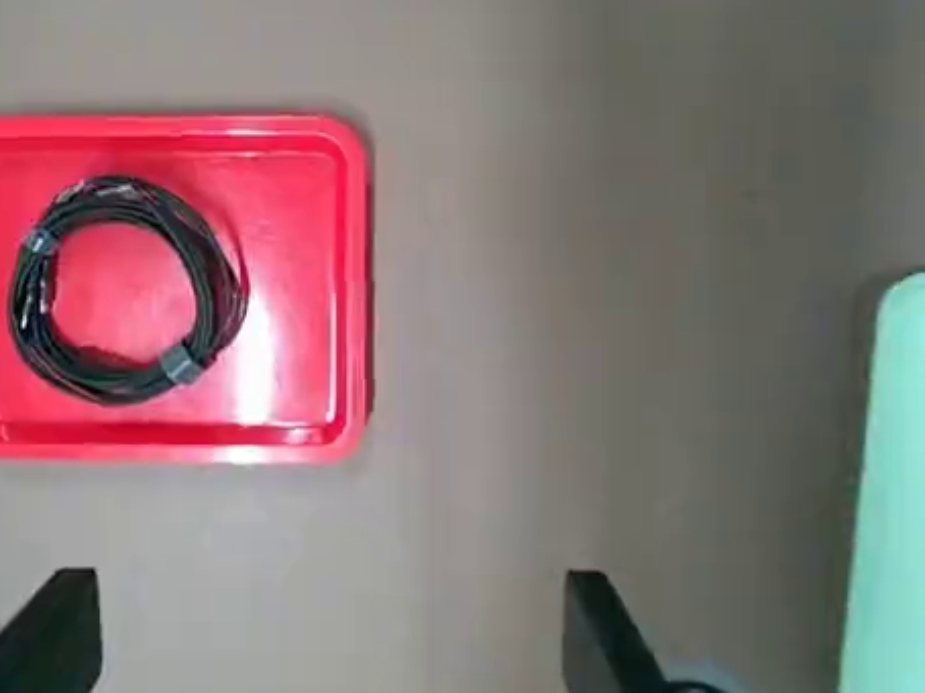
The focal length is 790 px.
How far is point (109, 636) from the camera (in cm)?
66.5
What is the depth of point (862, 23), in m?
0.595
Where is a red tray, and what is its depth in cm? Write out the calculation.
Pixel: (280, 182)
Opposite edges: (150, 119), (150, 457)
Span in the image = 457 - 119 = 338 px
Actual span ≈ 26.1 cm
Distance from the camera = focal length · actual span / span in the image = 790 · 26.1 / 338 = 61.0 cm
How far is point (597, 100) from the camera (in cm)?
60.7
